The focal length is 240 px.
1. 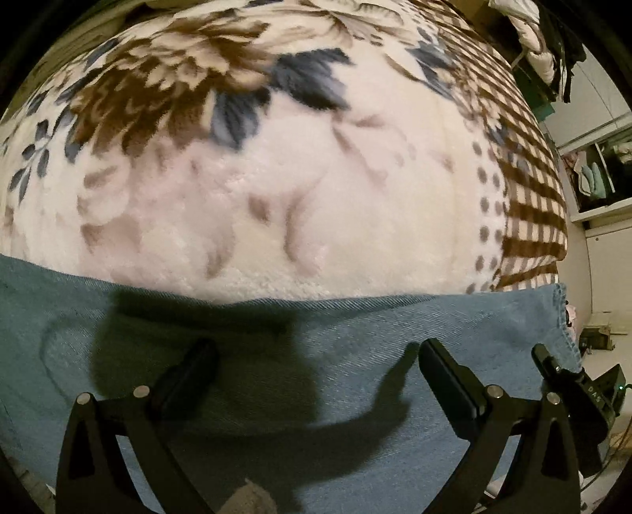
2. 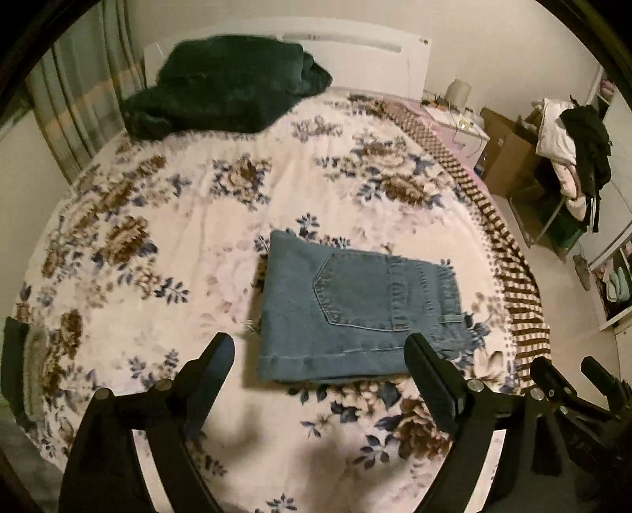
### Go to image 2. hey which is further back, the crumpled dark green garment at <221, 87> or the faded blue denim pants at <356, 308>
It would be the crumpled dark green garment.

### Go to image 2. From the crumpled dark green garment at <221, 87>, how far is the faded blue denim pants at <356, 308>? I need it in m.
0.902 meters or so.

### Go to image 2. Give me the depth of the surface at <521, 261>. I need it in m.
I'd estimate 0.505 meters.

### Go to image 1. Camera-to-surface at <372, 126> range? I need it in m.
Roughly 0.094 meters from the viewpoint.

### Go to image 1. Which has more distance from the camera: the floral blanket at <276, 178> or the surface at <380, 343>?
The surface at <380, 343> is the more distant one.

